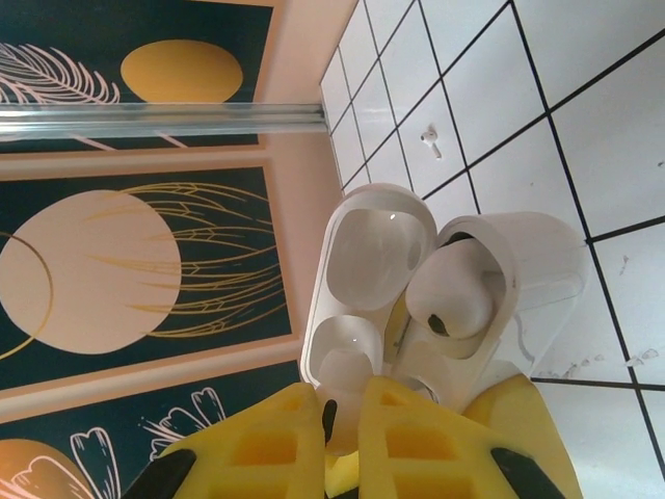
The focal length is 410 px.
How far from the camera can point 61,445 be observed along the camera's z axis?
0.560m

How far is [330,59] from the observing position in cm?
66.9

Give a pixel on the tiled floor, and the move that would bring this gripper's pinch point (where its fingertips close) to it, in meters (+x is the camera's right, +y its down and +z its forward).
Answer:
(582, 62), offset (0.167, -0.164, 0.182)

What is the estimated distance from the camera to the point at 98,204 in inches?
25.72

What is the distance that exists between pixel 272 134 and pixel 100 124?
290 mm

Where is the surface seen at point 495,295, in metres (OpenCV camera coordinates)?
(0.028, 0.007, 0.070)

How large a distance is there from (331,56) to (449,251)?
0.669 metres

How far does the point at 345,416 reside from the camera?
0.298 feet

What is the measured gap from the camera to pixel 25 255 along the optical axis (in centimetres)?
60.4

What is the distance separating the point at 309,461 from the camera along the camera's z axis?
0.198 feet

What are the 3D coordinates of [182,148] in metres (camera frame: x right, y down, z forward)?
(-0.263, -0.185, 0.718)

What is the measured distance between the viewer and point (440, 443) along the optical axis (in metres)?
0.070

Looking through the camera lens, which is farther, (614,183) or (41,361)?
(41,361)

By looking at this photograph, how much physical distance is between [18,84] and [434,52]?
0.581 m

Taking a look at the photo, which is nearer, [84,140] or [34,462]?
[34,462]

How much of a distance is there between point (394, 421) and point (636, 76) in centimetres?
28.0

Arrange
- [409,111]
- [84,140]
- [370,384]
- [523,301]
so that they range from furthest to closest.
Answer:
[84,140] > [409,111] > [370,384] > [523,301]

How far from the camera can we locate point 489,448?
0.204 ft
